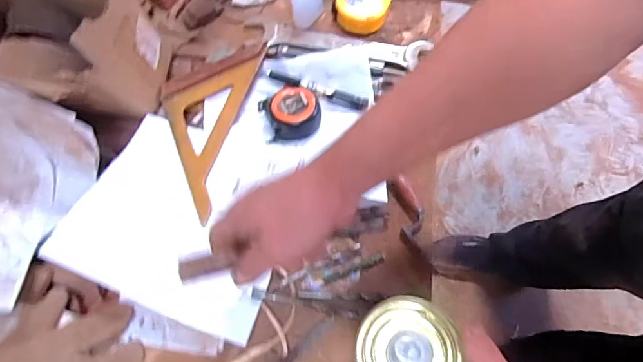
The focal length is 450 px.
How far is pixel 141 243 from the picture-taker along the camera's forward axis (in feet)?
1.524

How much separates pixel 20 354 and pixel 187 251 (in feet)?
0.608

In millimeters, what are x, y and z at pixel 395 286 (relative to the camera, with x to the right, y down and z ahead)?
(85, 120, 520)

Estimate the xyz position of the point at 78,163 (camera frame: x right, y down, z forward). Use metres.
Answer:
(-0.264, -0.019, 0.495)

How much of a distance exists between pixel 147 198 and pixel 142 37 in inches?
6.79

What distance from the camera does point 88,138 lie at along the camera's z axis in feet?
1.490

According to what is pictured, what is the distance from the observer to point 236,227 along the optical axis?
34.2 centimetres

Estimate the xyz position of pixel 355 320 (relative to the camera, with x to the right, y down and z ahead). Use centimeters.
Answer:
(3.5, 14.2, 46.3)

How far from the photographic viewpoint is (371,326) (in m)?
0.372

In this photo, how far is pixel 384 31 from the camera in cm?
58.9

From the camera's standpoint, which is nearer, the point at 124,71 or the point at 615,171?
the point at 124,71

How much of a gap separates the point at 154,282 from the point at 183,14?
35.2 cm

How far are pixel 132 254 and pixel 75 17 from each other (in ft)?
0.944

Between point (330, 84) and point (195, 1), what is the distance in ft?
0.744

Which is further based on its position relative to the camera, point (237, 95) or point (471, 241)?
point (471, 241)

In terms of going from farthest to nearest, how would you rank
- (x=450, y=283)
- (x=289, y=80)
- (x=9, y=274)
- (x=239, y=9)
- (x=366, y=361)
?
(x=450, y=283), (x=239, y=9), (x=289, y=80), (x=9, y=274), (x=366, y=361)

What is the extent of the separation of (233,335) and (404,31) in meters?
0.426

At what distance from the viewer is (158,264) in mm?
463

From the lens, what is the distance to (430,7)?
616mm

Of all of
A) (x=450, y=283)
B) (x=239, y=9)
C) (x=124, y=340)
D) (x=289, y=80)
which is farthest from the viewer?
(x=450, y=283)

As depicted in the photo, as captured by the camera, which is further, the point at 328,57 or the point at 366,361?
the point at 328,57

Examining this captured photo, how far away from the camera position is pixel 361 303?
0.481 m

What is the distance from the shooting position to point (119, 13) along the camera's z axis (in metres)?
0.438
